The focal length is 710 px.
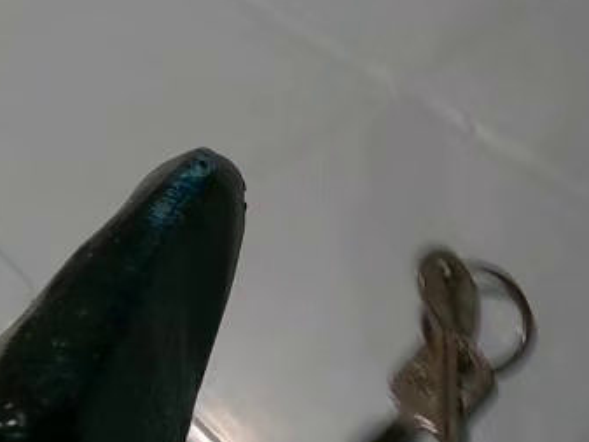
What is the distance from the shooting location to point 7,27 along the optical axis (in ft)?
0.81

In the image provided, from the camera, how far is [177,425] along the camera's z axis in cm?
8.5

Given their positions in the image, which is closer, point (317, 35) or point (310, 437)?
point (310, 437)

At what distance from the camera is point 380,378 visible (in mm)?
152

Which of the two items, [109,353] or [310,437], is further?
[310,437]

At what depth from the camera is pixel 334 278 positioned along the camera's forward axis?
168 mm

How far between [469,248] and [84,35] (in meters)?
0.15

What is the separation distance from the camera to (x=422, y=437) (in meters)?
0.14

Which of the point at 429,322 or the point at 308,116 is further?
the point at 308,116

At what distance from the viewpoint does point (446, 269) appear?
0.539 feet

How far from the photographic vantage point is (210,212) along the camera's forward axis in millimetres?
91

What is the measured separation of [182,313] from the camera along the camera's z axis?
0.270ft

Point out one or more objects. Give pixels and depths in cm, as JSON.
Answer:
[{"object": "ringed keys", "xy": [448, 371], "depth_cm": 15.0}]

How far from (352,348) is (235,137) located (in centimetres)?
7.5

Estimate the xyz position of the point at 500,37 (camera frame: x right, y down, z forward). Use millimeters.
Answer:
(64, -57, 210)

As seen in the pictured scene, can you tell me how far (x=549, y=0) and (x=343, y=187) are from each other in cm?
10.0

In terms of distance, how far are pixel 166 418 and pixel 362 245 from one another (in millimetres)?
98

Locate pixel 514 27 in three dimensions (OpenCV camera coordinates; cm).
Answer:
(7.0, -6.2, 21.2)
